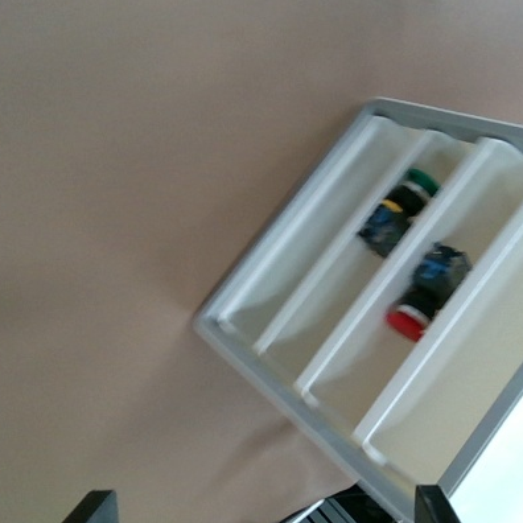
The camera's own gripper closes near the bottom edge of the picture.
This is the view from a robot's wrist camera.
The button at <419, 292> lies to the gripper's right.
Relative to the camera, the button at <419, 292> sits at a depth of 41 centimeters.
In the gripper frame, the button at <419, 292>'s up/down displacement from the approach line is 5 centimeters up.
